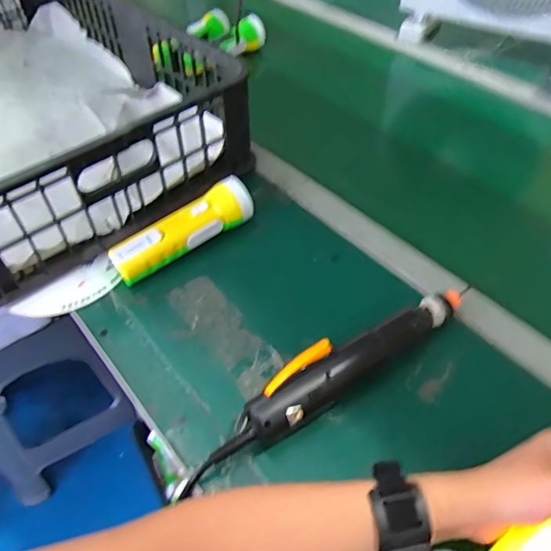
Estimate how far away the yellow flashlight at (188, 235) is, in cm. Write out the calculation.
Opposite edges: (117, 271), (249, 191)
Actual size parallel to the image plane ~ 17.8 cm
Size in the image = sqrt((249 - 117)**2 + (271 - 191)**2) = 154 px
Focal length ~ 470 px
Distance = focal length * actual size / size in the image = 470 * 17.8 / 154 = 54.3 cm
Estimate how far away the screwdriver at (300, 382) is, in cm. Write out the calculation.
Opposite edges: (173, 496), (457, 291)
Actual size parallel to the image plane ~ 31.4 cm
Size in the image = sqrt((457 - 173)**2 + (496 - 291)**2) = 350 px
Distance = focal length * actual size / size in the image = 470 * 31.4 / 350 = 42.2 cm
